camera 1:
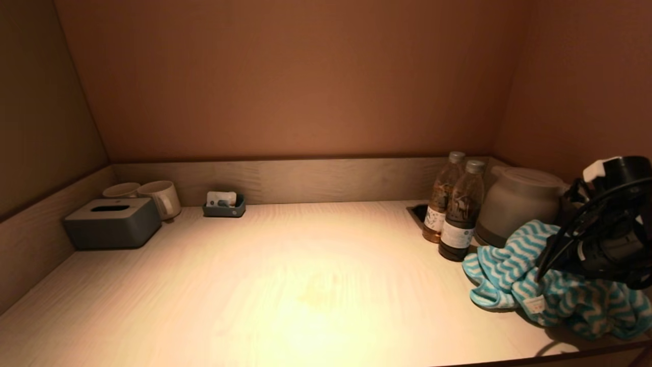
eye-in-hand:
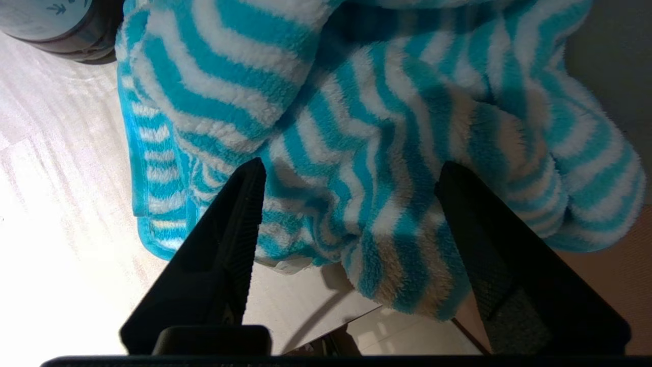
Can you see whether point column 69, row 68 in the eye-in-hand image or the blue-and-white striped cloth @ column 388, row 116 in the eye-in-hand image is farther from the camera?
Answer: point column 69, row 68 in the eye-in-hand image
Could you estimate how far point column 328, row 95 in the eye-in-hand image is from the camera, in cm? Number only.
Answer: 12.3
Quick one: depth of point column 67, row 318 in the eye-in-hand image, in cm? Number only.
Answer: 22.2
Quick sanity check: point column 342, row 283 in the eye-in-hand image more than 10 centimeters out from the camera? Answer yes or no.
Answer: Yes.
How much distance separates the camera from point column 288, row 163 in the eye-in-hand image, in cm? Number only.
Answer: 13.0
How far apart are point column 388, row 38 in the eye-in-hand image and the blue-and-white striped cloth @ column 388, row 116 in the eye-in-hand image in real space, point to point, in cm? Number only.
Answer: 2.8
